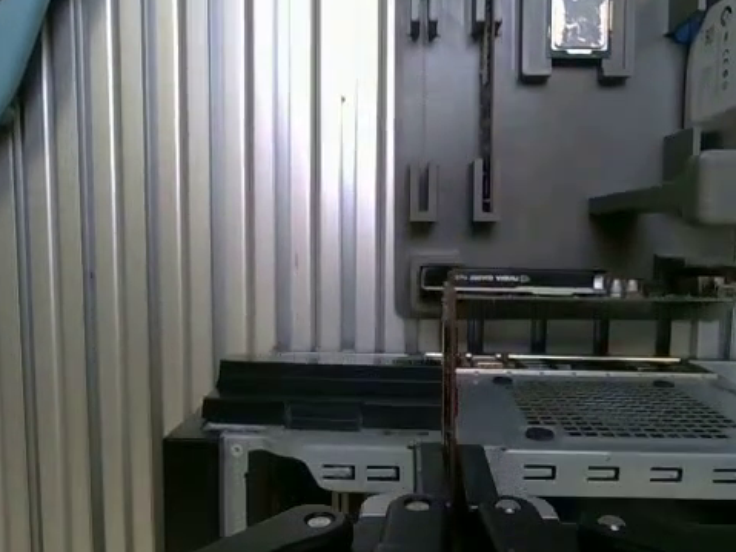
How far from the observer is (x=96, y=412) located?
386mm

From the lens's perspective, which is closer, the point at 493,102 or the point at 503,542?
the point at 503,542

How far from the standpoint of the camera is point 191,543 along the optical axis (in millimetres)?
211

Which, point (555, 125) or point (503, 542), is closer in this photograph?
point (503, 542)

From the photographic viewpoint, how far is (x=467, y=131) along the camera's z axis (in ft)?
1.173

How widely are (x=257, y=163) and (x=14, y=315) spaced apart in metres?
0.178

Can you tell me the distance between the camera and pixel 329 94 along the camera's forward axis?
0.367m

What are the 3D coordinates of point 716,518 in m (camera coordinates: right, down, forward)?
(0.133, 0.093, 0.220)

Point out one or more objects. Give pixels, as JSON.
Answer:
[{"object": "ram", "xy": [446, 369]}]

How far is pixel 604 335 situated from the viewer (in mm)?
368

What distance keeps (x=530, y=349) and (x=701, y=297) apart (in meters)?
0.110

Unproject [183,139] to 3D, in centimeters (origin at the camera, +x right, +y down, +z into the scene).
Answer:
(-11.0, -8.2, 37.4)

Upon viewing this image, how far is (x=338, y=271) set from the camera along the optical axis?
373 mm

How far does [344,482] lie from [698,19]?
311mm

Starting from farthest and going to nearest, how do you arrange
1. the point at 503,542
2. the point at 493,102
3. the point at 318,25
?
the point at 318,25 → the point at 493,102 → the point at 503,542

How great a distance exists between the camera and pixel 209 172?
0.373m

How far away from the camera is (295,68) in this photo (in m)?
0.368

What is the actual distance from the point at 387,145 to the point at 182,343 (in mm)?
175
